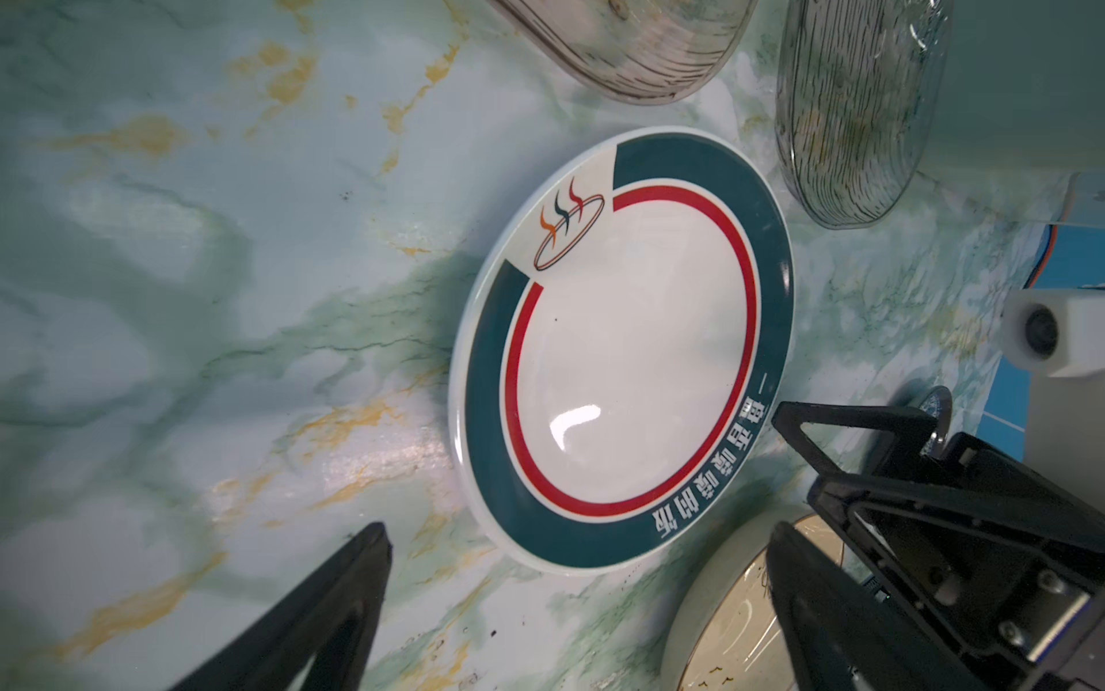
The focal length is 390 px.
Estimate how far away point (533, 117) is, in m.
0.131
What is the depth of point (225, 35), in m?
0.090
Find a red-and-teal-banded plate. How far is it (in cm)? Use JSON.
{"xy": [623, 339], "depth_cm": 17.4}
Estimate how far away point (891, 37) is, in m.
0.223
